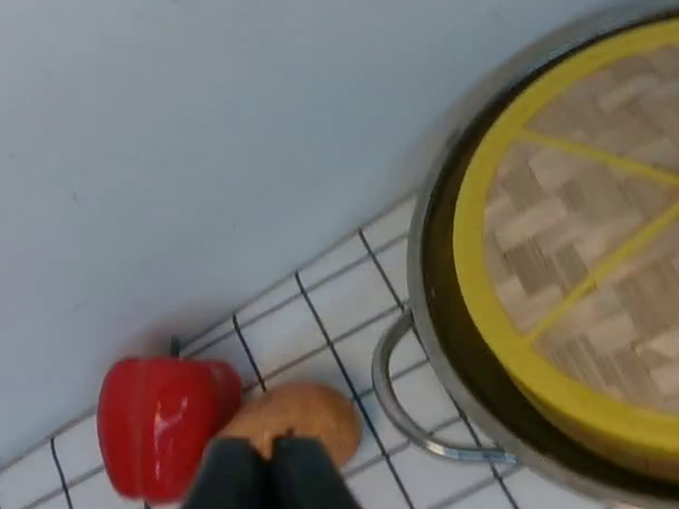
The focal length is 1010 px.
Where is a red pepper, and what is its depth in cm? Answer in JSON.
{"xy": [158, 424], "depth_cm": 54.5}
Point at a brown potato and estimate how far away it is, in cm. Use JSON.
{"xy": [309, 414], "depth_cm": 51.5}
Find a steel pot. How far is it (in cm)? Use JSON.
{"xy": [432, 297], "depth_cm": 50.7}
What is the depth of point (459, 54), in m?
0.514
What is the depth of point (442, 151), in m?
0.537
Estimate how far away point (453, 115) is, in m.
0.557
